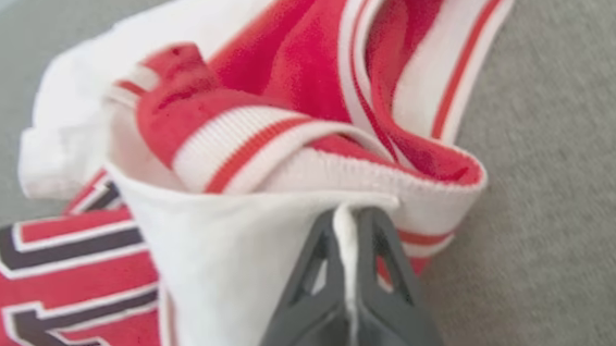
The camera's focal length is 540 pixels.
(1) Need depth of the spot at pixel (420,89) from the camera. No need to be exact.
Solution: Maybe 16 cm.
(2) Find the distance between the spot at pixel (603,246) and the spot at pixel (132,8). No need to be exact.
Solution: Roughly 25 cm.
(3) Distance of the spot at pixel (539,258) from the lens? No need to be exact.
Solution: It's roughly 13 cm from the lens.
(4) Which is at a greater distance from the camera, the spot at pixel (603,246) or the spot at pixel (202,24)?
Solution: The spot at pixel (202,24) is further.
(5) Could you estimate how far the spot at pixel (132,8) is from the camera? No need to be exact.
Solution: Looks like 29 cm.
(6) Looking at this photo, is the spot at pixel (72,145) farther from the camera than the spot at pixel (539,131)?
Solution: yes
